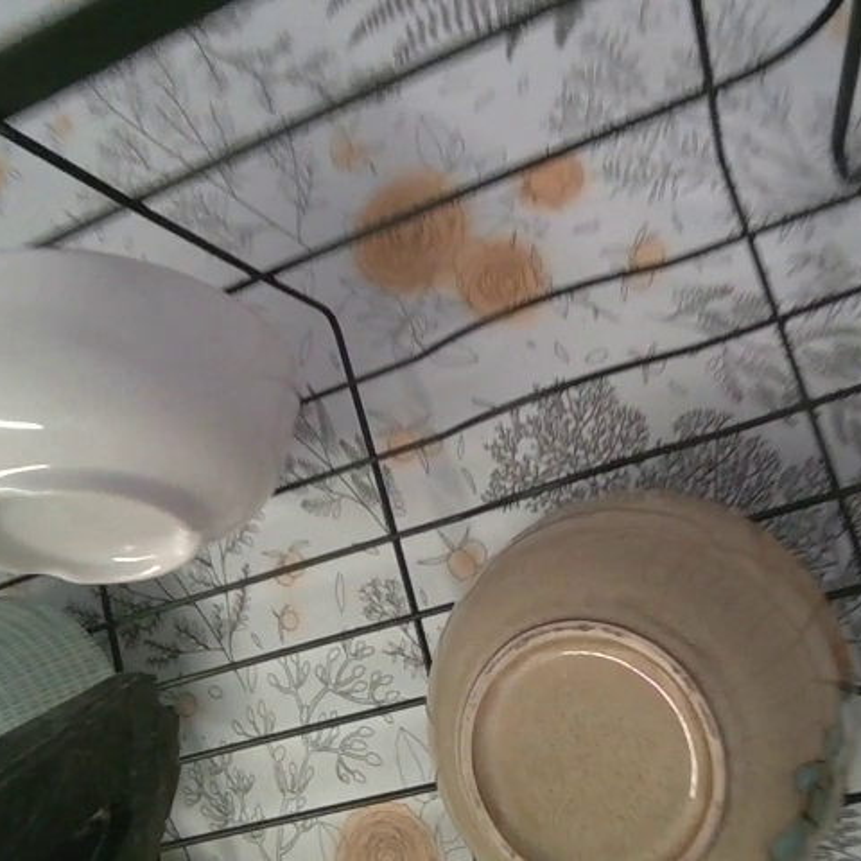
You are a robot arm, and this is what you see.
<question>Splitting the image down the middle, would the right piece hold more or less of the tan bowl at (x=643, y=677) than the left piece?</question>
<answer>more</answer>
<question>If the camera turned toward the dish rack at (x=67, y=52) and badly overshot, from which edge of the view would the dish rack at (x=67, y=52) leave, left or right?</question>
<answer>right</answer>
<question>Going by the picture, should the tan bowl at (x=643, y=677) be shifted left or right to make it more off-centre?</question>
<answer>right</answer>
